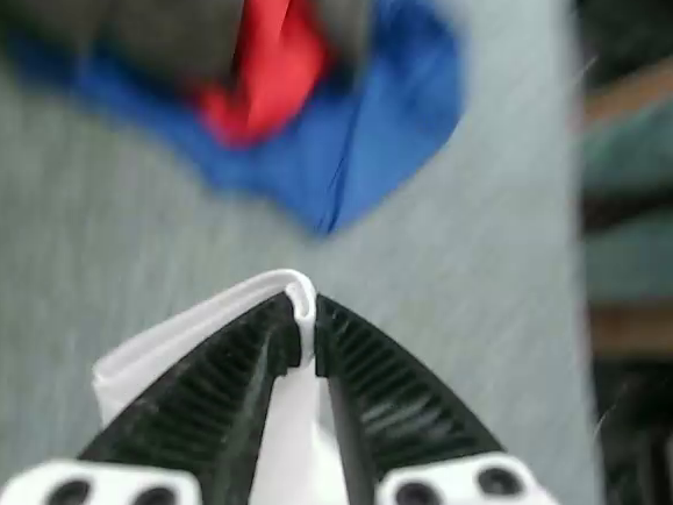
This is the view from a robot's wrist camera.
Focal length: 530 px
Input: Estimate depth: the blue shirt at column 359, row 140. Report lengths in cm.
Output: ~35.8 cm
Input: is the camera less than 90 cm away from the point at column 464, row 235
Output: Yep
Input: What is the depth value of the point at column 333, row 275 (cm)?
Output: ~34.4 cm
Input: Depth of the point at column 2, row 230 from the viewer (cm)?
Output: ~25.5 cm
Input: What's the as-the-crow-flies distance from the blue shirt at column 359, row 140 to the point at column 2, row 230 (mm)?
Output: ~215 mm
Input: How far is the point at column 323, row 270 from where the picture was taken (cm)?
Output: ~34.1 cm
